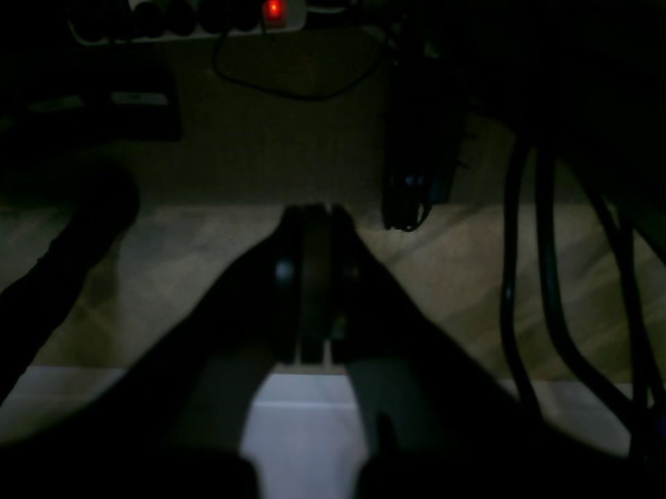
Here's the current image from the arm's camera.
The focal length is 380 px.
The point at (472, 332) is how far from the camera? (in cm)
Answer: Roughly 97.4 centimetres.
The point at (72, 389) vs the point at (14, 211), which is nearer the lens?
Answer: The point at (14, 211).
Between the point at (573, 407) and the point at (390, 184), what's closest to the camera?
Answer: The point at (390, 184).
